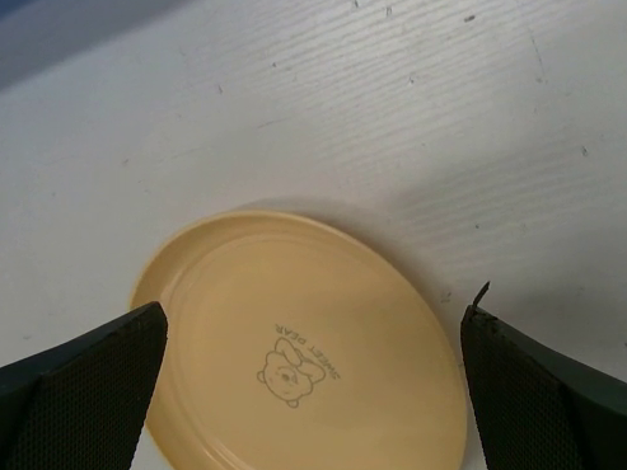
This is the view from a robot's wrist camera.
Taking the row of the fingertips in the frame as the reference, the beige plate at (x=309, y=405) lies below it.
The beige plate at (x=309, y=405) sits 15.4 cm from the gripper's fingertips.
